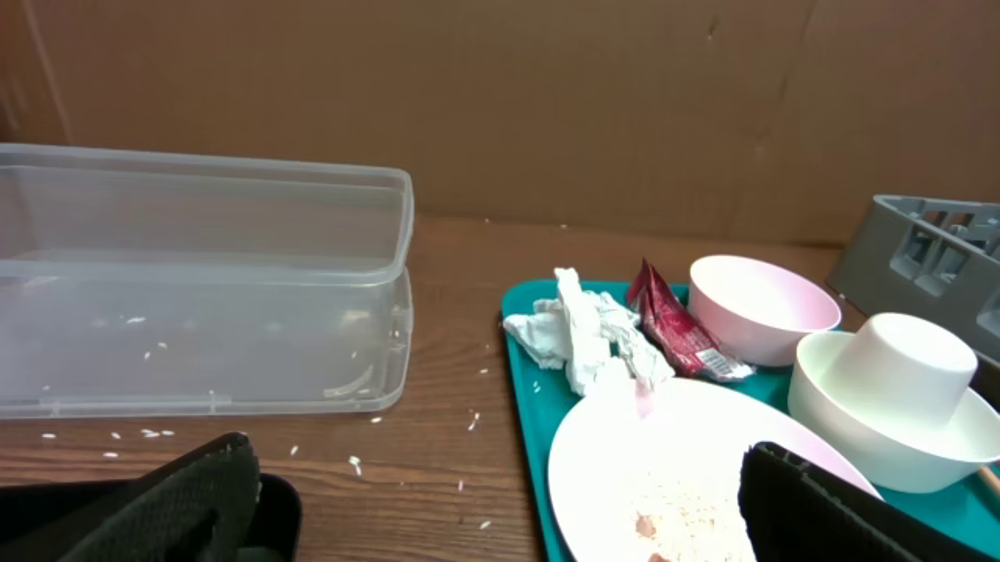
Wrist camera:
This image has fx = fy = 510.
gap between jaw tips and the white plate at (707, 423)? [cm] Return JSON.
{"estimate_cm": 26.8}
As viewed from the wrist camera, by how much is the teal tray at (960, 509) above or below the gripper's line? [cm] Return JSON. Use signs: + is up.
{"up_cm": -18.8}
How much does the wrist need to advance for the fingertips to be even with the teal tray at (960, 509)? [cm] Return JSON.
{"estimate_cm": 14.5}
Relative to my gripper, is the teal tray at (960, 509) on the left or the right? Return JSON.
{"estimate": "right"}
